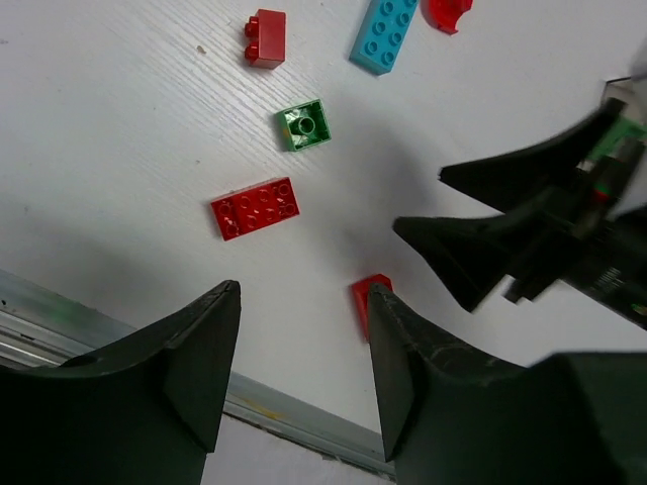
Question: How far left/right must the TCP travel to sit in line with the red lego near (x=266, y=27), in cm?
Answer: left: 3.0cm

Question: Could you estimate how far the green lego near (x=304, y=126) is from the fingertips of the gripper, in cm?
Answer: 19.7cm

Question: if the hand moves 10cm straight ahead, does it still fall short of the red lego near (x=266, y=27)
Write 1 for yes and 0 for no.
Answer: 1

